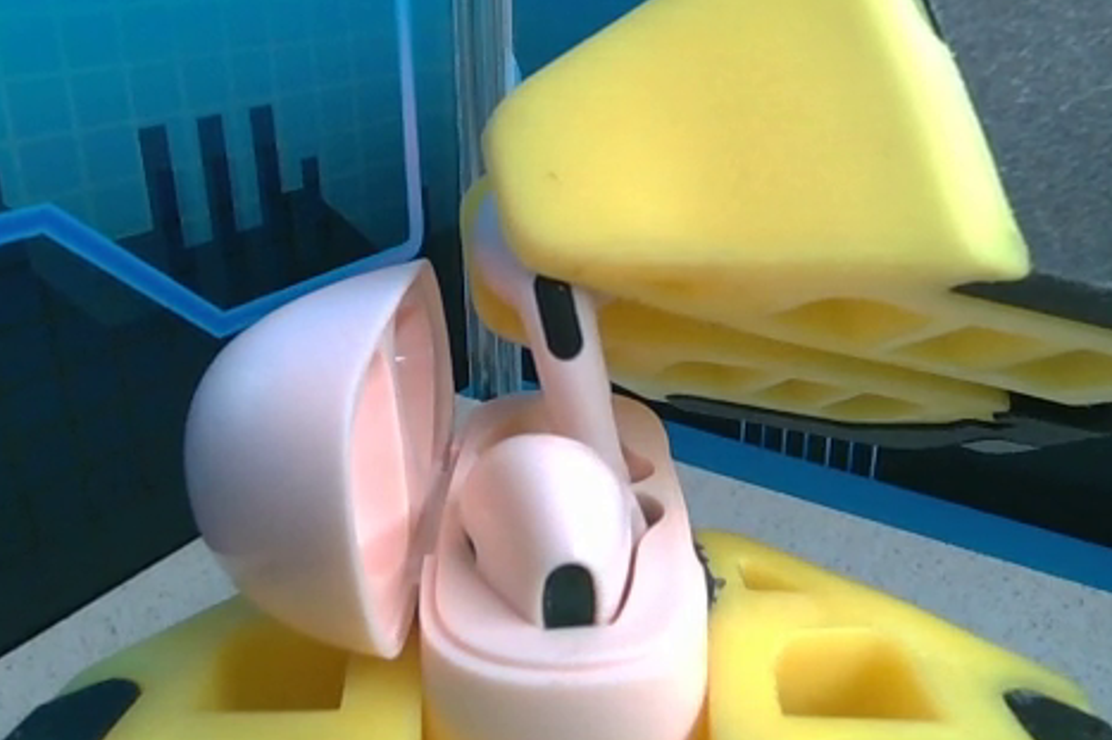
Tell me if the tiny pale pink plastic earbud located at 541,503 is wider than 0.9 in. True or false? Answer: False.
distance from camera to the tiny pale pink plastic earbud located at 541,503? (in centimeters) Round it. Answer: 6 cm.
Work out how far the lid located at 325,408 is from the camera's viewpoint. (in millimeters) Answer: 60 mm.
